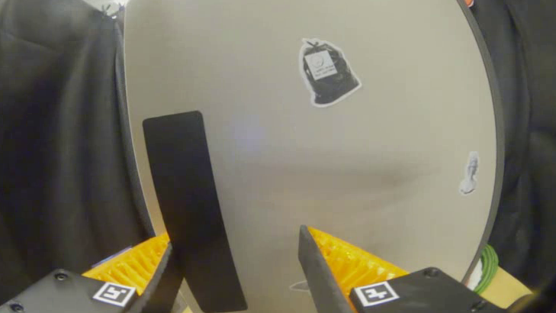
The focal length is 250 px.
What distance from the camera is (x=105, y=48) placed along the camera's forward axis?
760mm

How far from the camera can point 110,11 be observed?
80.3 cm

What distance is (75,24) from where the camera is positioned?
22.53 inches

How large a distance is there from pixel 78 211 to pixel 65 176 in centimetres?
11.9

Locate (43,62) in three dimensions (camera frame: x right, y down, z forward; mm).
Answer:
(-708, -306, 449)

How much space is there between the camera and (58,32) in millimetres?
489

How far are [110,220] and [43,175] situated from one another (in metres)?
0.278

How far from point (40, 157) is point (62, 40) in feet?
1.559

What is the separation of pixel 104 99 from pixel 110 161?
272 millimetres

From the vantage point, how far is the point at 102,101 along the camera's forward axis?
72.8 centimetres

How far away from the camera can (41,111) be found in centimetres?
45.7

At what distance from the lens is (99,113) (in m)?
0.705

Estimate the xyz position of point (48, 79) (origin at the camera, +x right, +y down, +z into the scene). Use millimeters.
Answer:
(-688, -243, 477)

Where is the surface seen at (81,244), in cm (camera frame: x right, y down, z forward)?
(-54.0, 31.3, 50.3)

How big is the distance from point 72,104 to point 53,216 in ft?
1.347

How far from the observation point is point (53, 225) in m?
0.442

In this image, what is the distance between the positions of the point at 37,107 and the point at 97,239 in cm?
48.1

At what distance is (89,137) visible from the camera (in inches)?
25.30
